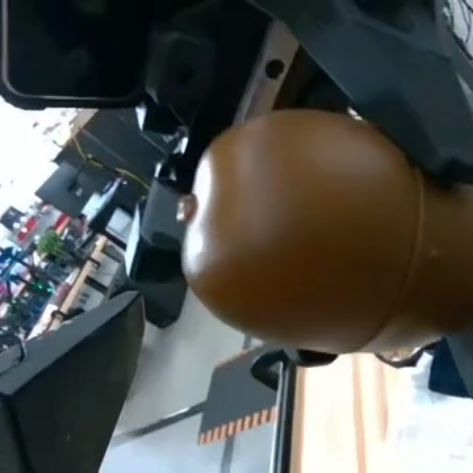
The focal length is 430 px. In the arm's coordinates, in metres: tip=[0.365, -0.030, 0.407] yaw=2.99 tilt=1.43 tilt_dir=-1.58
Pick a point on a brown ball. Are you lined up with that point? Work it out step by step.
Brown ball: pixel (346, 258)
Spot straight below the gripper: right of the picture
Offset right in the picture ≈ 0.028 m, ignoring height (the point only appears left of the landing spot because of the viewpoint)
Offset up in the picture ≈ -0.028 m
Picture right, in the arm's axes = (cos(yaw), sin(yaw)) = (cos(2.99), sin(2.99)) = (-0.989, 0.151)
Picture up, in the arm's axes = (-sin(yaw), cos(yaw)) = (-0.151, -0.989)
Move = offset right · picture right + offset up · picture up = 0.028 · (-0.989, 0.151) + (-0.028) · (-0.151, -0.989) = (-0.023, 0.032) m
Target = tip + move = (0.365, -0.030) + (-0.023, 0.032) = (0.342, 0.002) m
Length of the move = √((-0.023)² + 0.032²) = 0.039 m
Lined up (within 0.02 m)? 0.039 ≥ 0.02, so no
